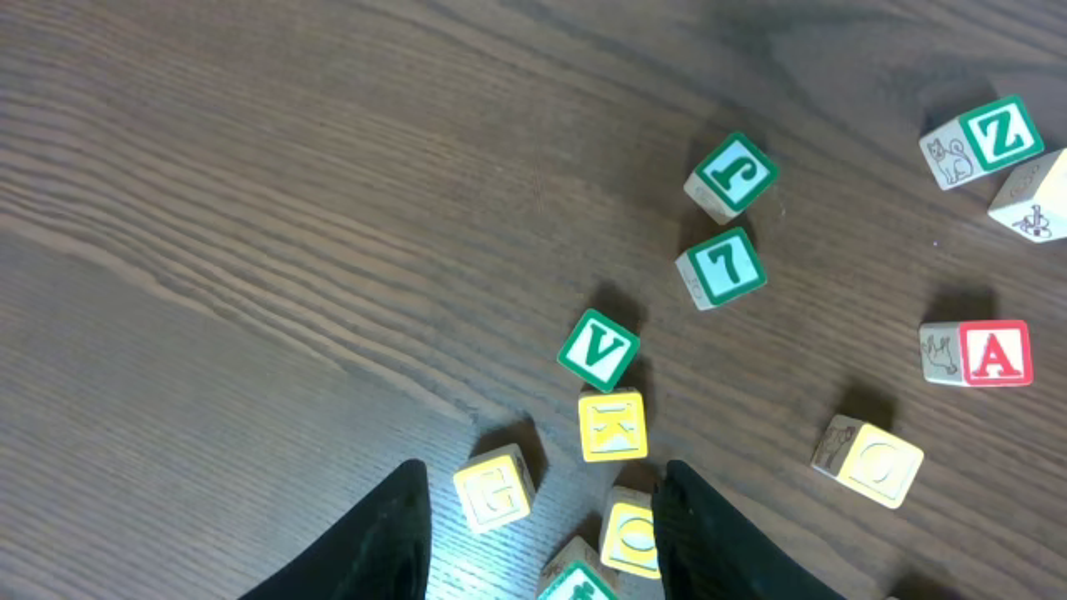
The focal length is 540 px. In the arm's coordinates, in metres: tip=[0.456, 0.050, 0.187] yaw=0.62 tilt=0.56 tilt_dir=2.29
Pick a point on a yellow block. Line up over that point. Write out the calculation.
Yellow block: pixel (609, 410)
Where the gripper would land: (558, 402)
Offset right in the picture ≈ 0.025 m
Offset up in the picture ≈ -0.001 m
Picture right, in the arm's axes = (cos(yaw), sin(yaw)) = (cos(0.62), sin(0.62)) = (0.814, 0.581)
Picture up, in the arm's axes = (-sin(yaw), cos(yaw)) = (-0.581, 0.814)
Move = offset right * picture right + offset up * picture up = 0.025 * (0.814, 0.581) + (-0.001) * (-0.581, 0.814) = (0.021, 0.014) m
Target = tip + move = (0.456, 0.050) + (0.021, 0.014) = (0.477, 0.064) m
Distance to move = sqrt(0.021^2 + 0.014^2) = 0.025 m
Lined up to begin with (within 0.02 m)? 0.025 >= 0.02, so no
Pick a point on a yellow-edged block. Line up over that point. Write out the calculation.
Yellow-edged block: pixel (494, 485)
Where the gripper would land: (558, 402)
Offset right in the picture ≈ -0.029 m
Offset up in the picture ≈ -0.037 m
Picture right, in the arm's axes = (cos(yaw), sin(yaw)) = (cos(0.62), sin(0.62)) = (0.814, 0.581)
Picture up, in the arm's axes = (-sin(yaw), cos(yaw)) = (-0.581, 0.814)
Move = offset right * picture right + offset up * picture up = -0.029 * (0.814, 0.581) + (-0.037) * (-0.581, 0.814) = (-0.002, -0.047) m
Target = tip + move = (0.456, 0.050) + (-0.002, -0.047) = (0.454, 0.003) m
Distance to move = sqrt((-0.002)^2 + (-0.047)^2) = 0.047 m
Lined up to begin with (within 0.02 m)? 0.047 >= 0.02, so no
